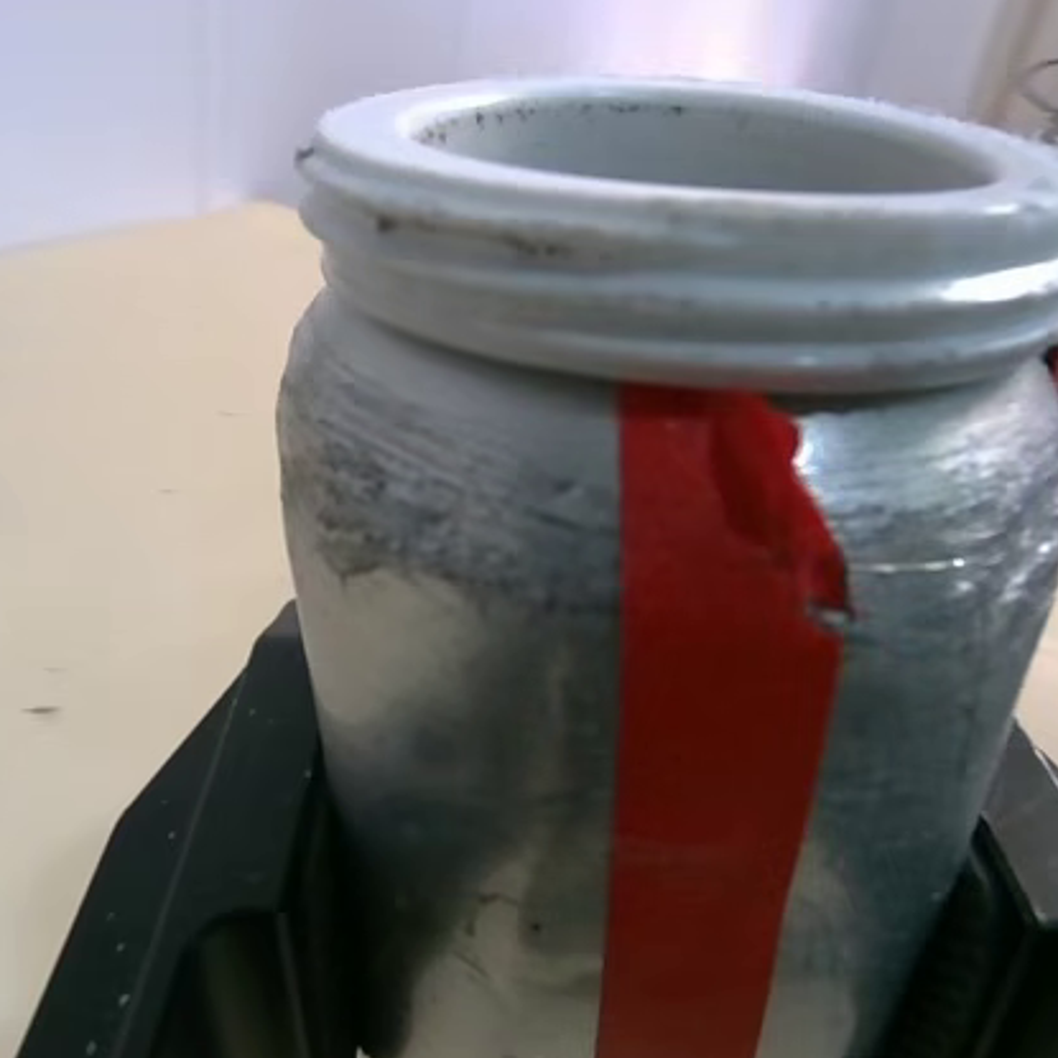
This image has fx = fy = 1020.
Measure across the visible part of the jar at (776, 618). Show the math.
Physical span ≈ 4.4 cm
Endpoints: (302, 618), (1046, 618)
Span in pixels = 1046 − 302 = 744 px
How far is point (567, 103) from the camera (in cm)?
7.0
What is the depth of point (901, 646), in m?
0.06
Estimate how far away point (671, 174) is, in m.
0.07
